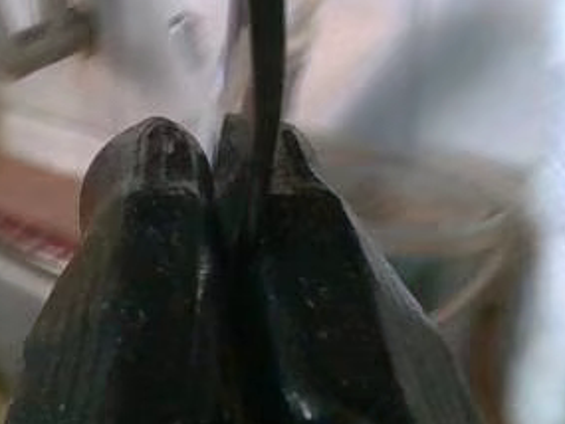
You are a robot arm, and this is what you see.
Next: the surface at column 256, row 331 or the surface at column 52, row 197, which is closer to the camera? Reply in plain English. The surface at column 256, row 331 is nearer the lens.
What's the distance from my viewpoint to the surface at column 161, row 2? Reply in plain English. Depth: 452 mm.
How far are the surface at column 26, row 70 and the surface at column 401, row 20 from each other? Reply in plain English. Roughly 212 mm in a straight line.
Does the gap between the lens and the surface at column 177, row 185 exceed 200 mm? Nope.
